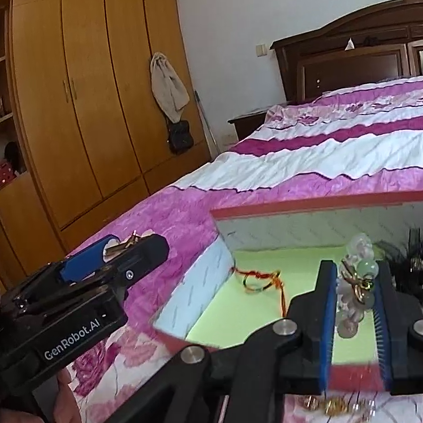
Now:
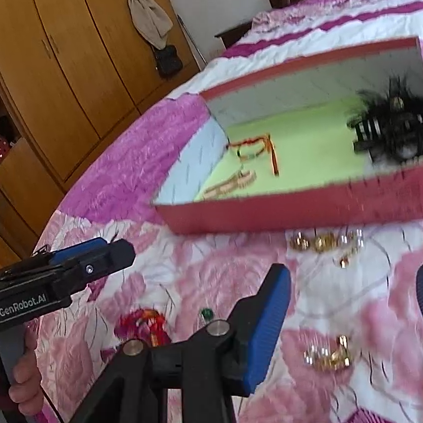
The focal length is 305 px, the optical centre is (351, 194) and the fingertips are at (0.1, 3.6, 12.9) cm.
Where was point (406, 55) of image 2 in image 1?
out of view
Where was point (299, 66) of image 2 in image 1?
[316, 206]
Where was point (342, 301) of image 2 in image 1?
out of view
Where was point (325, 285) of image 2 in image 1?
out of view
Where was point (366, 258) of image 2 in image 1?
out of view
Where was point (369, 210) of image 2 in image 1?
[382, 379]
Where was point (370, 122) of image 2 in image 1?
[386, 277]
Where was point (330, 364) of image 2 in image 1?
out of view
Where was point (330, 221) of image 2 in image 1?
[341, 386]
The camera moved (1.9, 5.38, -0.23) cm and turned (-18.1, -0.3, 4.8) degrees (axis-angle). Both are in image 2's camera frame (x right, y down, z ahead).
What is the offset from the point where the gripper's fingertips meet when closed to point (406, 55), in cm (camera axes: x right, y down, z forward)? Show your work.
In image 1: out of view, so can't triangulate
Depth ≈ 27.1 cm
Right of the camera ≈ 5.3 cm
Down from the camera ≈ -13.5 cm
From the fingertips = (right, down, depth) - fingertips = (5.3, -13.5, 27.1) - (0.1, 3.6, 12.9) = (5.2, -17.1, 14.2) cm
Would the fingertips close on that exact spot? no
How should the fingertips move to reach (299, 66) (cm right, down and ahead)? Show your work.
In image 1: (316, 206)
Lens distortion: too large to triangulate
Depth ≈ 29.9 cm
Right of the camera ≈ -5.5 cm
Down from the camera ≈ -13.5 cm
From the fingertips = (right, down, depth) - fingertips = (-5.5, -13.5, 29.9) - (0.1, 3.6, 12.9) = (-5.6, -17.1, 17.0) cm
Would the fingertips close on that exact spot? no
